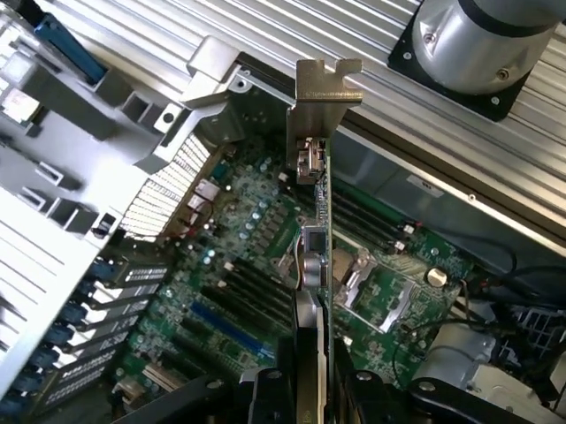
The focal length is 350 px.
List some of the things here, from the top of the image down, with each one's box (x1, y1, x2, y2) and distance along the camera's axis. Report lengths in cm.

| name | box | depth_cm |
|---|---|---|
| blue plastic part | [34, 13, 108, 85] | 33.1 |
| blue plastic part | [88, 260, 116, 282] | 27.6 |
| blue plastic part | [75, 277, 96, 296] | 28.0 |
| blue plastic part | [57, 302, 88, 324] | 27.1 |
| blue plastic part | [191, 302, 264, 354] | 38.0 |
| blue plastic part | [44, 323, 74, 346] | 27.0 |
| blue plastic part | [28, 347, 59, 369] | 26.8 |
| blue plastic part | [11, 371, 44, 392] | 26.4 |

